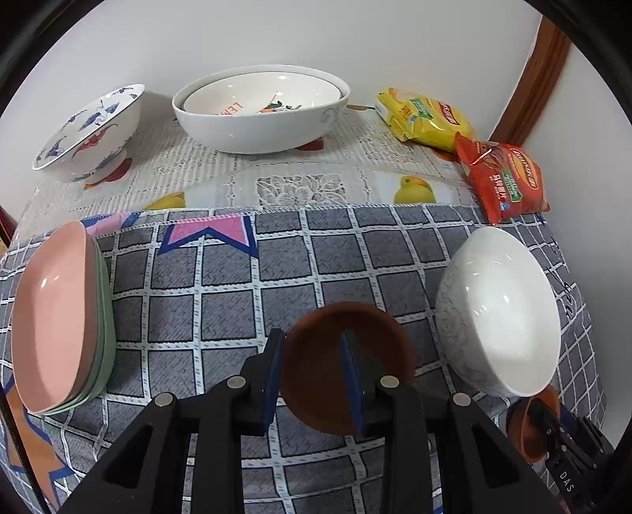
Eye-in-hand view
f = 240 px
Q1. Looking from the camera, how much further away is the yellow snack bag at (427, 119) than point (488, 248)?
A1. 9.8 cm.

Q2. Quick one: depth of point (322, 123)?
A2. 19.2 cm.

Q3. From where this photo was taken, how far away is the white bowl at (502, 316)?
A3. 15.3 cm.

